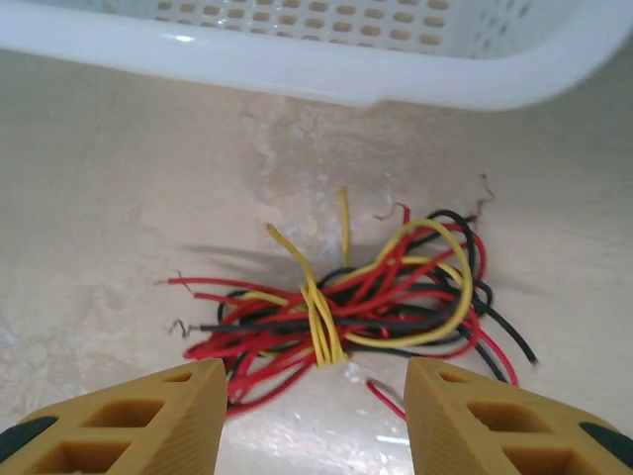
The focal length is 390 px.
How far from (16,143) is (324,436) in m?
0.272

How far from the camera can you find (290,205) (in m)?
0.222

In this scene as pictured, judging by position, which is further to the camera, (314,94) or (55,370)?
(55,370)

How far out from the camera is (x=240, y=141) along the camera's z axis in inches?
9.01

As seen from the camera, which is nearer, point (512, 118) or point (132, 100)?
point (512, 118)

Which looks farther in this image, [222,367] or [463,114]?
[463,114]

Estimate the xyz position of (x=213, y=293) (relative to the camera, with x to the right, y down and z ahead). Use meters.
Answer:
(-0.059, 0.034, 0.229)

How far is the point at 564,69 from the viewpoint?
3.94 inches

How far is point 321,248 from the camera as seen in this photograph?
0.714 ft

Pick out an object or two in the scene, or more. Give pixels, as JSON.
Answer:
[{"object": "cables", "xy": [346, 302]}]

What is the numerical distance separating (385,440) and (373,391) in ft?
0.091

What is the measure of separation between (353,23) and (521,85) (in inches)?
5.39

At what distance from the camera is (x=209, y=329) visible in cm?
18.9

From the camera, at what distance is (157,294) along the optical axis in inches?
9.28

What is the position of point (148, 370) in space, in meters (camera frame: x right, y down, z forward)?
(-0.100, 0.082, 0.235)

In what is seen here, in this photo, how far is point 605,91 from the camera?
19.3 cm

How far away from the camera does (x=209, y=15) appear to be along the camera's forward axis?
0.227 meters

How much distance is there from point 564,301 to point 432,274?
0.071 m
